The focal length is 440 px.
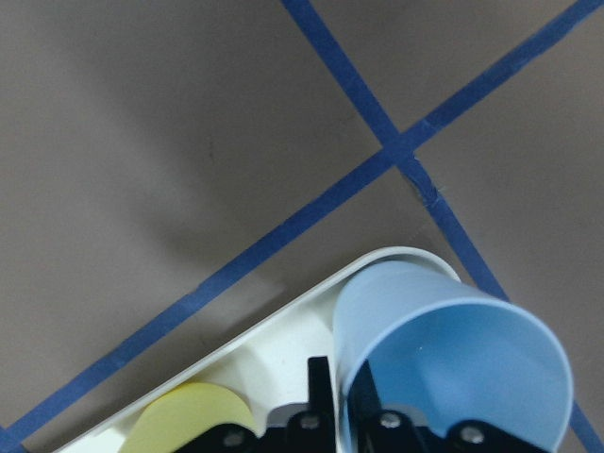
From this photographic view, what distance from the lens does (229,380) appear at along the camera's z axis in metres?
0.217

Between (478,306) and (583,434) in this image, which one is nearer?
(478,306)

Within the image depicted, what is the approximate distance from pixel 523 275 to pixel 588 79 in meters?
0.099

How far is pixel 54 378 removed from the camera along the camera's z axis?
21.0cm

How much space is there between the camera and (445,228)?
0.708 feet

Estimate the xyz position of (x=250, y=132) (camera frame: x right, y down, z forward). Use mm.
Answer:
(-24, -43, 197)

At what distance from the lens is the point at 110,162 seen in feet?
0.635

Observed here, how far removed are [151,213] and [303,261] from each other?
0.074 metres

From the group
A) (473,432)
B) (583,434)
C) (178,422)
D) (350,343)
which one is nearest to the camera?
(473,432)

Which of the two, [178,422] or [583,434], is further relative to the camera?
[583,434]

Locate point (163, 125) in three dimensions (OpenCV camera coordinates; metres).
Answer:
(-0.062, -0.046, 0.193)

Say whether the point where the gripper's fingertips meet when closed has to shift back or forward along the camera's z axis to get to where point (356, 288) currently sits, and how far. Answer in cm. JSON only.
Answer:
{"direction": "forward", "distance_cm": 3.4}

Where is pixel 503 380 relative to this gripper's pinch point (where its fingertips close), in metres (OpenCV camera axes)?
(0.065, 0.002, 0.009)

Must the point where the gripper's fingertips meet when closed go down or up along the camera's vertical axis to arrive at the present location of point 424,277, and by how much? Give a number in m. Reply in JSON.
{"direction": "up", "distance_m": 0.037}

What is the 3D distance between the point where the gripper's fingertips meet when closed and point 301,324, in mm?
57

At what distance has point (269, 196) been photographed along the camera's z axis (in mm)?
204

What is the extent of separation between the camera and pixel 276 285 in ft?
0.697

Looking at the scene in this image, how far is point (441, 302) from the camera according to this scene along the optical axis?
0.142m

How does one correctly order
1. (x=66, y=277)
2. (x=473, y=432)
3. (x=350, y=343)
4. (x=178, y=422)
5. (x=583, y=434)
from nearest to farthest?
(x=473, y=432) → (x=350, y=343) → (x=178, y=422) → (x=66, y=277) → (x=583, y=434)

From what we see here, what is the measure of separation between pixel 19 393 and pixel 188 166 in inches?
5.42

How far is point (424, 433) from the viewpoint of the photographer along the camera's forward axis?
0.115 m

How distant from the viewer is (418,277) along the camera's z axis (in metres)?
0.178

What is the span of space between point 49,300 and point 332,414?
15.1 cm

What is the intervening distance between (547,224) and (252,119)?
0.511ft

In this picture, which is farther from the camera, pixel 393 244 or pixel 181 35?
pixel 393 244

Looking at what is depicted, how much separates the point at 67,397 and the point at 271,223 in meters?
0.132

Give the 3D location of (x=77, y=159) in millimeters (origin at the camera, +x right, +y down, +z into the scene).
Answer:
(-100, -30, 192)
